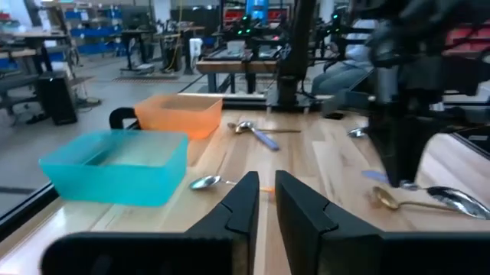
* **the gold spoon @ (385, 198) offset from the jaw tips along pointing direction:** 202 mm
* **gripper line-up move for the gold spoon @ (385, 198):** 185 mm right / 141 mm down
